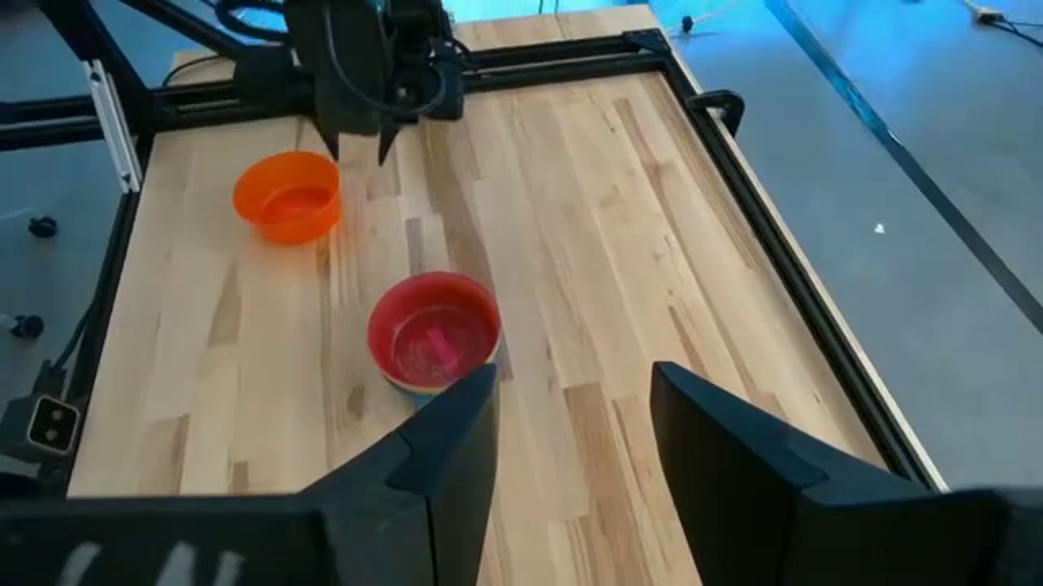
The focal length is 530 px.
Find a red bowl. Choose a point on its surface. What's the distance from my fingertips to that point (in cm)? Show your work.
Where the fingertips would meet: pixel (582, 384), depth ≈ 10.9 cm
Red bowl: pixel (435, 326), depth ≈ 51.7 cm
Forward = object depth - fingertip depth = 51.7 - 10.9 = 40.8 cm
Right of the fingertips ≈ -10.3 cm
Down from the fingertips ≈ 1.3 cm
Distance = √(forward² + right² + down²) = √(40.8² + (-10.3)² + 1.3²) = 42.1 cm
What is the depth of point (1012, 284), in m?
1.759
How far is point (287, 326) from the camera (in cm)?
55.9
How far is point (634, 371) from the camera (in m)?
0.540
